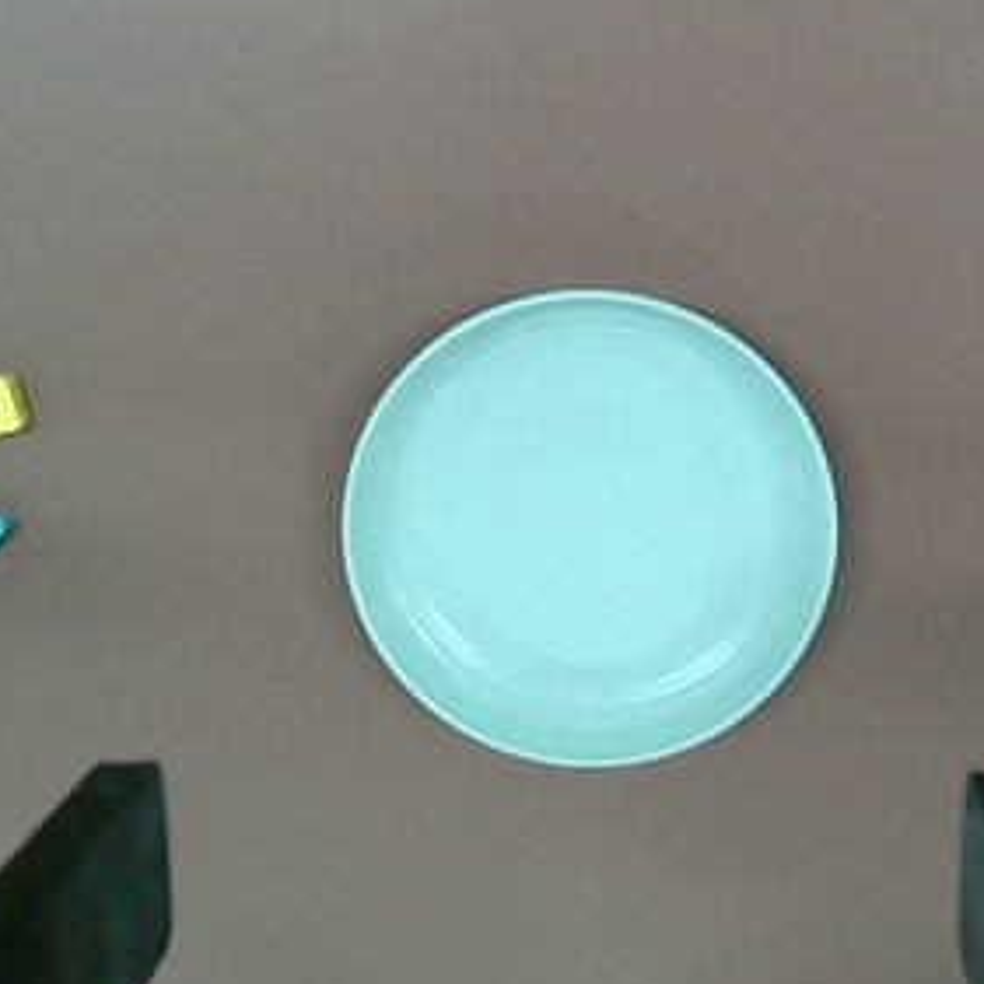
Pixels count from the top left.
Q: Any idea how wide the green plate is?
A: I'd say 7.8 in.
Q: Find the distance between the green plate and the camera.
A: 22.1 in.
